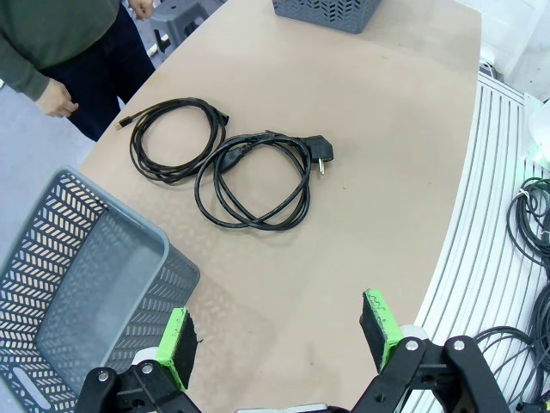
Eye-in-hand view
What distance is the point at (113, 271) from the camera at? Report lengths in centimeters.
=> 41.2cm.
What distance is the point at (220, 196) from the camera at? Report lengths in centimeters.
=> 42.5cm.
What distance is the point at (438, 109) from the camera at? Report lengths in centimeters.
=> 46.1cm.
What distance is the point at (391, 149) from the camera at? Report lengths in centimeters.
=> 44.2cm.
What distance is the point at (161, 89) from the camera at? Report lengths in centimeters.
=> 53.5cm.
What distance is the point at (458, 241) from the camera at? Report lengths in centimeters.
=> 52.3cm.
